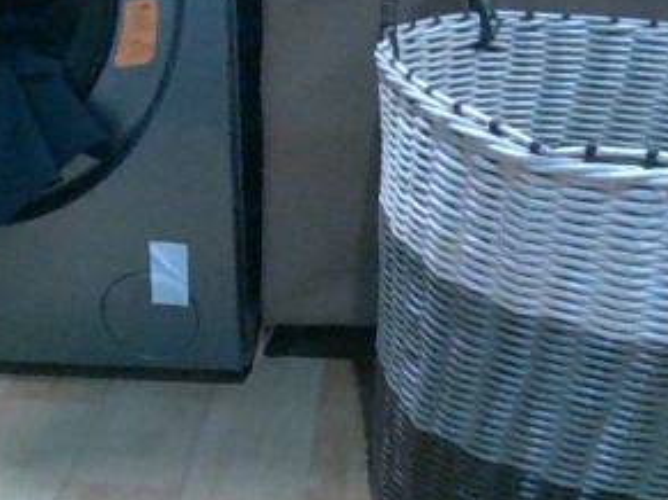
**Question:** What's the depth of the spot at x=620, y=345 in this frame? Use inches.
**Answer:** approximately 24.7 inches

**Question:** Along the viewing direction, how far away is the spot at x=290, y=462? Use inches.
**Answer:** approximately 37.7 inches

**Question:** How distant is the spot at x=620, y=345 from the spot at x=655, y=294? Use inches.
**Answer:** approximately 1.7 inches

**Question:** So is the spot at x=655, y=294 further from the camera than 40 inches, would you say? Write 1 for yes and 0 for no.
**Answer:** 0

**Question:** Is it the spot at x=157, y=134 or the spot at x=664, y=363 that's closer to the camera?
**Answer:** the spot at x=664, y=363

**Question:** How far are the spot at x=664, y=363 and the spot at x=290, y=462 from each other? Use inches.
**Answer:** approximately 17.8 inches

**Question:** Compute the depth of the spot at x=12, y=494 in camera coordinates. Use inches.
**Answer:** approximately 35.1 inches

